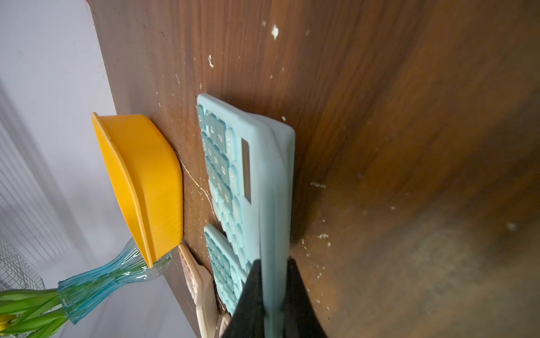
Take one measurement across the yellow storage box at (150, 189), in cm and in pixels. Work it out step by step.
Physical size ≈ 21.4 cm
Edges: (126, 115), (170, 250)
Size in the image = √((170 - 126)² + (250 - 115)²) = 142 px
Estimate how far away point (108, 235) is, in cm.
66.4
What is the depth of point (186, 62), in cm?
18.2
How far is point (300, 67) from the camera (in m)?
0.106
